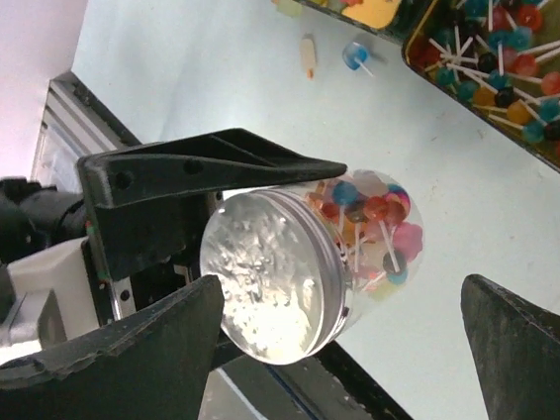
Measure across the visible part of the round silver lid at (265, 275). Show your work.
True size ≈ 7.9 cm
Opposite edges: (236, 195), (297, 360)
Apparent size = sqrt((297 - 236)^2 + (360 - 195)^2) = 176 px
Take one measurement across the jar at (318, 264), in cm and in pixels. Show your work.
True size ≈ 7.1 cm
Opposite edges: (289, 185), (343, 331)
Apparent size = sqrt((343 - 289)^2 + (331 - 185)^2) = 156 px
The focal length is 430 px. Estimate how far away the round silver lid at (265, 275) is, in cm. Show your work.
Depth = focal length * true size / apparent size = 430 * 7.9 / 176 = 19.3 cm
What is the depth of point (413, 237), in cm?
20.9
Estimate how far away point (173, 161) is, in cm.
19.7
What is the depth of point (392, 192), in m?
0.206
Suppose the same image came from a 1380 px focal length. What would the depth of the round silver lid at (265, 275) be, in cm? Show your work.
Depth = focal length * true size / apparent size = 1380 * 7.9 / 176 = 61.9 cm
